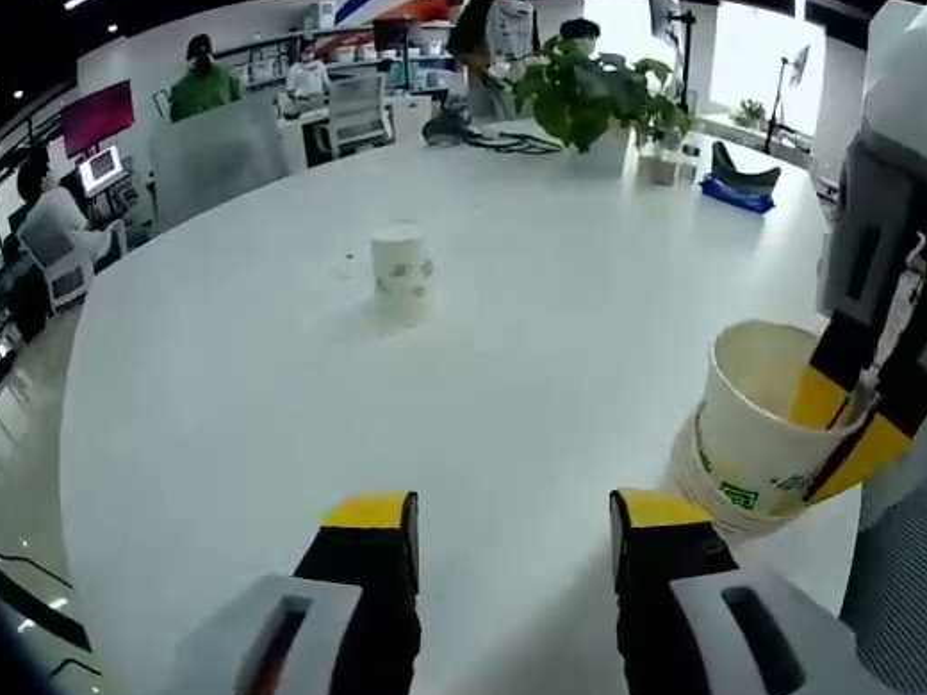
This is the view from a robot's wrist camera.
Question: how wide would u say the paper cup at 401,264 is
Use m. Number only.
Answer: 0.054

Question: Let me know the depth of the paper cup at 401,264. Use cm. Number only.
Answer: 32.0

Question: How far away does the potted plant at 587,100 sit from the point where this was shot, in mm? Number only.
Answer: 640

